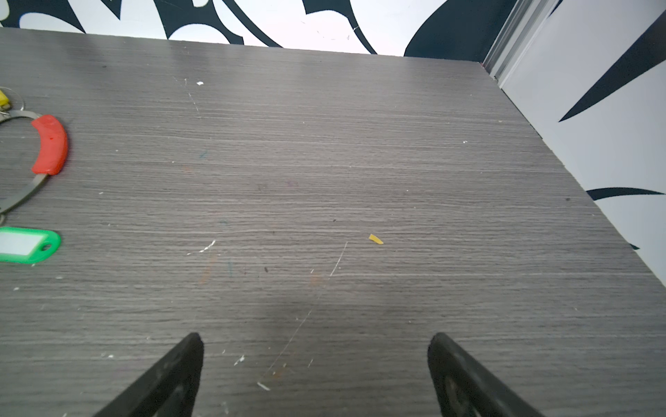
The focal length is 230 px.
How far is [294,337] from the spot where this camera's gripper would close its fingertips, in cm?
4.8

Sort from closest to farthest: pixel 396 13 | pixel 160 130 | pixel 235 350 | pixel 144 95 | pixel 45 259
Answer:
pixel 235 350
pixel 45 259
pixel 160 130
pixel 144 95
pixel 396 13

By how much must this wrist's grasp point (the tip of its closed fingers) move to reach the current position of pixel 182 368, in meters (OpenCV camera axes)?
(-0.044, -0.001, -0.016)

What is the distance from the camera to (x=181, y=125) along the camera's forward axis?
23.7 centimetres

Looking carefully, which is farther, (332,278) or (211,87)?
(211,87)

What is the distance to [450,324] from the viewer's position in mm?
146

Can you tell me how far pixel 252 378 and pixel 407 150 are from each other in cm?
22.4

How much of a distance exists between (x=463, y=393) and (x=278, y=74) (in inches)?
13.41

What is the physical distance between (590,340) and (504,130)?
0.21 m

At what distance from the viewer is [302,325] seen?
140mm

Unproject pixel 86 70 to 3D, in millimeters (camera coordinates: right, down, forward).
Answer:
(-282, -161, 285)

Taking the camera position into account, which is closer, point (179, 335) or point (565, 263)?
point (179, 335)

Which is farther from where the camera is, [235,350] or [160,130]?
[160,130]

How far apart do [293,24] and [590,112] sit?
40.6cm

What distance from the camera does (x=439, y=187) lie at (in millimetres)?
215

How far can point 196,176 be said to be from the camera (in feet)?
0.66

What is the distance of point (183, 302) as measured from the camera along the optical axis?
0.14 metres

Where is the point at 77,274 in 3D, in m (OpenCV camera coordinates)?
(-0.154, 0.038, 0.149)

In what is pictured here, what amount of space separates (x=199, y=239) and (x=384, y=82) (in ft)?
0.97

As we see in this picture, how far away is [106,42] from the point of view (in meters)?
0.33

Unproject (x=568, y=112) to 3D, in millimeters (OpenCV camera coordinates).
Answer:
(325, -120, 302)

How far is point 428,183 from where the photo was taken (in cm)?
21.6

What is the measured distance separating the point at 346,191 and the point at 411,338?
0.368ft

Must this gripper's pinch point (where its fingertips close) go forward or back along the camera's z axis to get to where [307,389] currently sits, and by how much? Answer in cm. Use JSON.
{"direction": "forward", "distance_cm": 2.9}

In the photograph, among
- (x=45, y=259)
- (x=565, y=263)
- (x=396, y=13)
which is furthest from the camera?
(x=396, y=13)

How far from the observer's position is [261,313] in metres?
0.14

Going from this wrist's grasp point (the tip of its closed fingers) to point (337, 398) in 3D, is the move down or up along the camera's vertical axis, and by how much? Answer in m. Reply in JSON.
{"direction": "down", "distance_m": 0.041}
